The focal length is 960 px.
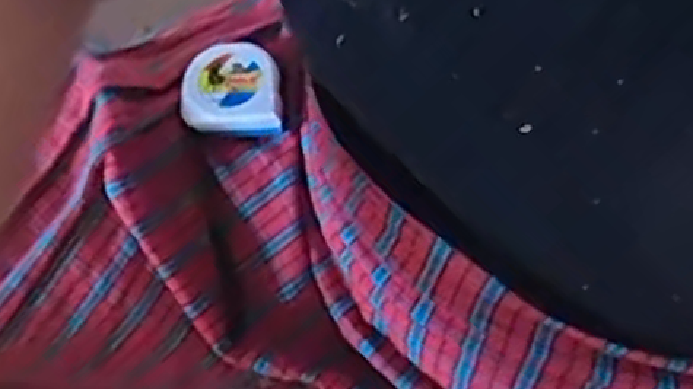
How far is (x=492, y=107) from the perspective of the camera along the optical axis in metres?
0.269

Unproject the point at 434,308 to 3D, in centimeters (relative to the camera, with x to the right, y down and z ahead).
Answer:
(3.8, 5.0, 42.1)

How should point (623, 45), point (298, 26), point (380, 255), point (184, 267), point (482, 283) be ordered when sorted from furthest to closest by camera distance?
point (184, 267) → point (380, 255) → point (482, 283) → point (298, 26) → point (623, 45)

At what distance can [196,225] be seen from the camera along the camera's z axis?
49.6 centimetres

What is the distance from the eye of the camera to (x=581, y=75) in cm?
24.5

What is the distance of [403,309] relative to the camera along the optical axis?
0.435 meters

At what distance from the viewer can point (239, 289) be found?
499 millimetres

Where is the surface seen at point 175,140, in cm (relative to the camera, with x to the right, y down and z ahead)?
(-9.1, -2.9, 50.8)

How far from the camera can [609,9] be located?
22.9cm

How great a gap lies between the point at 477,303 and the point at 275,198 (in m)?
0.140

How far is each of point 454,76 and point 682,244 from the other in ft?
0.249

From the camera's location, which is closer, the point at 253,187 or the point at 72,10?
the point at 72,10

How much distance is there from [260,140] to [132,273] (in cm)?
9.6

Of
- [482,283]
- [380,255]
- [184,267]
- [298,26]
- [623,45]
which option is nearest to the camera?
[623,45]

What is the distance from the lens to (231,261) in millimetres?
500

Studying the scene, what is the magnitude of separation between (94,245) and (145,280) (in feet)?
0.105

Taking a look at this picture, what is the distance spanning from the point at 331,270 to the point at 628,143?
26.6 cm

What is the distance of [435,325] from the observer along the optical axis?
1.404 feet

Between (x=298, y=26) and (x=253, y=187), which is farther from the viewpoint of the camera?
(x=253, y=187)

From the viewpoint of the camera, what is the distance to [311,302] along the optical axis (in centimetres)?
50.2

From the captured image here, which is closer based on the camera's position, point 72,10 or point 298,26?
point 298,26

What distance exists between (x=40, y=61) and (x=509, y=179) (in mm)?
205

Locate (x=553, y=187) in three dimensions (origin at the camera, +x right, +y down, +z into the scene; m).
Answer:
(0.058, -0.002, 0.270)
